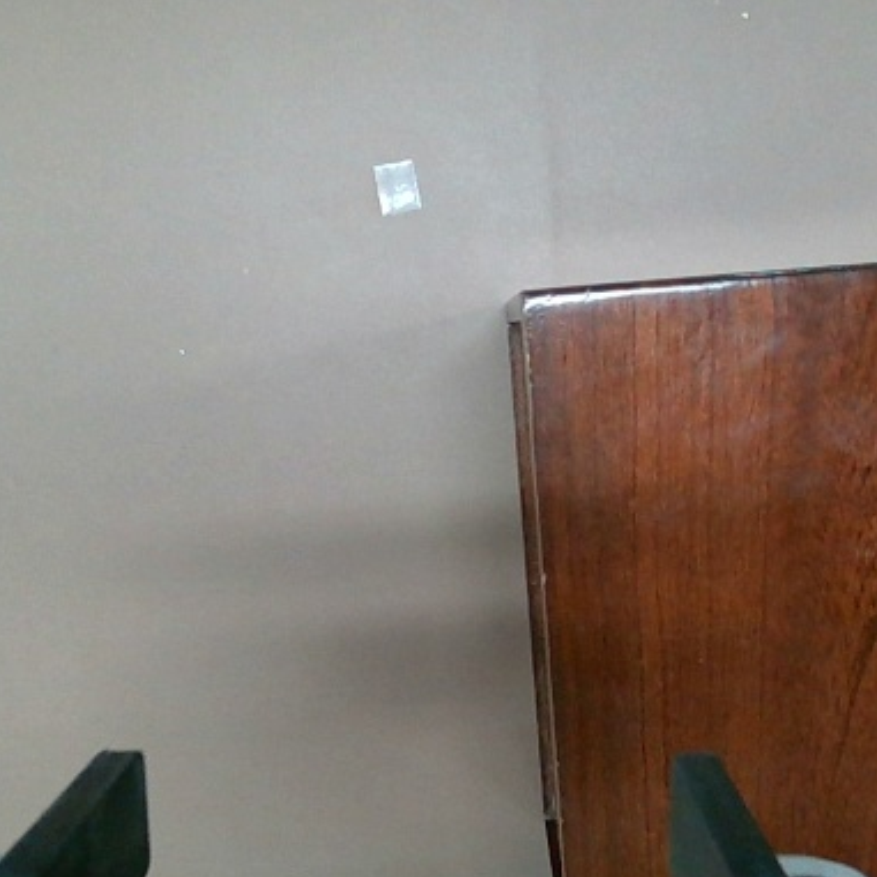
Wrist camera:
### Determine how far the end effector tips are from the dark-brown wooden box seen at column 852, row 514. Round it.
25cm

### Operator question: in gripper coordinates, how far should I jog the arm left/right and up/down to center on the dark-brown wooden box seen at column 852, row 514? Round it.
right by 16cm and up by 2cm

